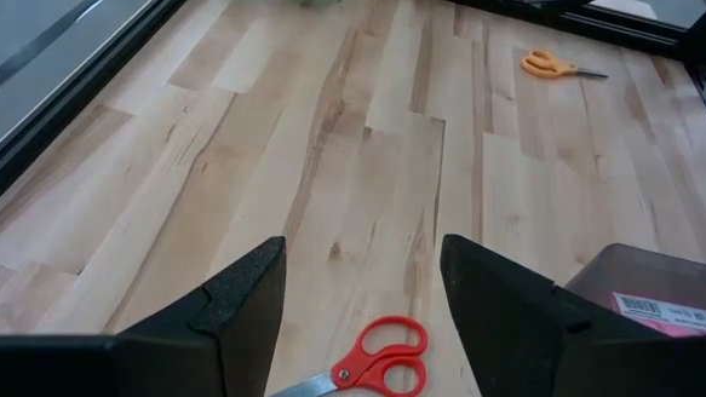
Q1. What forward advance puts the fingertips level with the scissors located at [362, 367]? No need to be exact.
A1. 5 in.

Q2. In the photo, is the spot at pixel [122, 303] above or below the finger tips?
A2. Below.

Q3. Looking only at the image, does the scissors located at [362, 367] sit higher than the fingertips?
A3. No.

